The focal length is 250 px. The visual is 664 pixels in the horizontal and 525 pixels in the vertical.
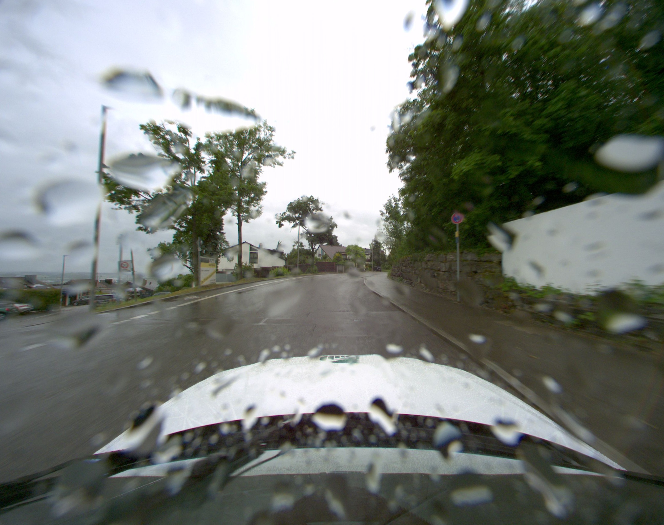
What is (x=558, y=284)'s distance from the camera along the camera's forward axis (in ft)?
22.1

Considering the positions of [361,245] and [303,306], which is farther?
[361,245]

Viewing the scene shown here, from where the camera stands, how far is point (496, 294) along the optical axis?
24.8 feet

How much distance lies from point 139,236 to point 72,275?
3694 mm

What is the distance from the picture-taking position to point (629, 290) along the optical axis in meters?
4.94

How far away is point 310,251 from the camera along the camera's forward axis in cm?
4073

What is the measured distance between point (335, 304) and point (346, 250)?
58.4 metres

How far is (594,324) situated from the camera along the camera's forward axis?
188 inches

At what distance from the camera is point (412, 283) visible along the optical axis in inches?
620

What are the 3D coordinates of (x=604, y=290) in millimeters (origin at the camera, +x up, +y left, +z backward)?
(-639, -5991, -5566)

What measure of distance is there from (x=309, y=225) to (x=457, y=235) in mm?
35600

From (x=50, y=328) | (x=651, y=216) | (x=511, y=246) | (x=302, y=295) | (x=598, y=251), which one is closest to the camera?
(x=651, y=216)

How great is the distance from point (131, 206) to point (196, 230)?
4.07 m

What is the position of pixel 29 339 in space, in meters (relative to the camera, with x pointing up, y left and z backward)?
(-1.64, 6.55, -5.29)

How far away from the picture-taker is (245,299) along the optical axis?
36.1 feet

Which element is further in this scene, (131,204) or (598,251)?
(131,204)

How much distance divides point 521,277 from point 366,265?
55.0m

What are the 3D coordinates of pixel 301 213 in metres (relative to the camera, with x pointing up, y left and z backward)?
(8.11, 6.08, -42.89)

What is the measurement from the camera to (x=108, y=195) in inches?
535

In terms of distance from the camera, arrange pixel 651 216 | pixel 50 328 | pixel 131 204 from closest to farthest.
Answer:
1. pixel 651 216
2. pixel 50 328
3. pixel 131 204

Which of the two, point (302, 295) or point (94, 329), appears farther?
point (302, 295)

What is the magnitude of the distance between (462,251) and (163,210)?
1577cm

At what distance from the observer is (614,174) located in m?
9.53
